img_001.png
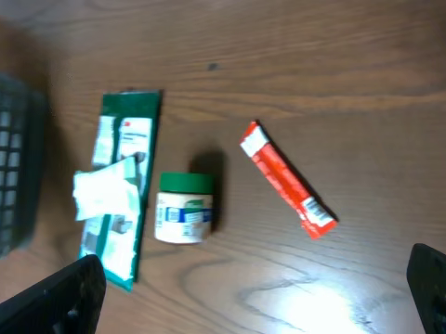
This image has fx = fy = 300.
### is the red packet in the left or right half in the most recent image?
right

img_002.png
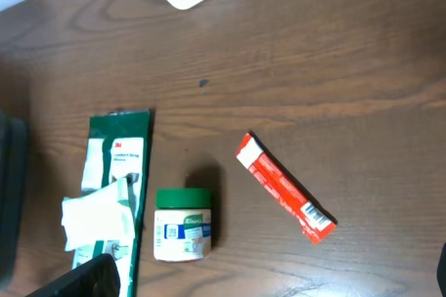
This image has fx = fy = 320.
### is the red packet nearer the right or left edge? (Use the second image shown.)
right

